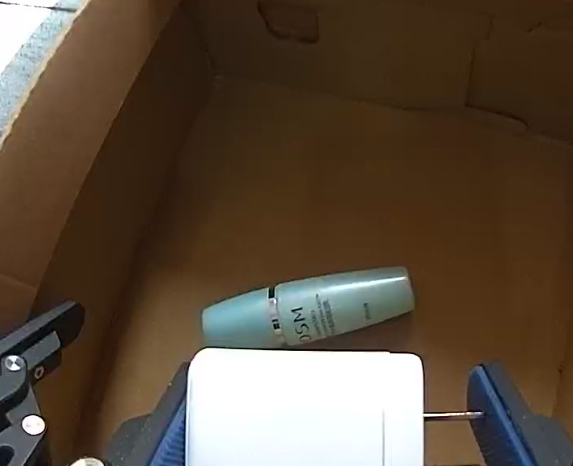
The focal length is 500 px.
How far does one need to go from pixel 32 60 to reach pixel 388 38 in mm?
259

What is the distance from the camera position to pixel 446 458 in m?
0.185

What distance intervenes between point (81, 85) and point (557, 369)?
8.90 inches

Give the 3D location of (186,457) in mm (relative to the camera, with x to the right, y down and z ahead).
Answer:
(-22, 47, 96)

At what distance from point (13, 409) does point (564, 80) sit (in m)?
0.241

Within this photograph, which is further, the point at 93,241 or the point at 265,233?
the point at 265,233

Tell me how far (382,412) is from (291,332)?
0.337 ft

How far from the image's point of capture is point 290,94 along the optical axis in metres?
0.256

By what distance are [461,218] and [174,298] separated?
139 millimetres

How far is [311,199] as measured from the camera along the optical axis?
0.769 ft

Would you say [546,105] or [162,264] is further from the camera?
[162,264]

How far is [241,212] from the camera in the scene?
0.784 ft

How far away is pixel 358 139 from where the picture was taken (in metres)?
0.240

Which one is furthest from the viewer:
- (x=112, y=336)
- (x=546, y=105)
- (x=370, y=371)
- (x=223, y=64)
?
(x=223, y=64)

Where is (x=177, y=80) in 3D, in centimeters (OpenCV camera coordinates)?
(-5.4, -7.4, 23.1)

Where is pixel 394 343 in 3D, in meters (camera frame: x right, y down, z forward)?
(0.046, 0.047, 0.205)

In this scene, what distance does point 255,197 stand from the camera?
0.788 ft

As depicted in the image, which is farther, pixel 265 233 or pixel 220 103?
pixel 220 103

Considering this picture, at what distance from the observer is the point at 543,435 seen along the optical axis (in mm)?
81

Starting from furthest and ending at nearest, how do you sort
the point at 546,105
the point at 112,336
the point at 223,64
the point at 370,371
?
the point at 223,64 → the point at 112,336 → the point at 546,105 → the point at 370,371

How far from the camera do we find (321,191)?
0.235 metres

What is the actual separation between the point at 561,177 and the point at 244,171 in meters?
0.156

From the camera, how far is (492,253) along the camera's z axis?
20.9 centimetres
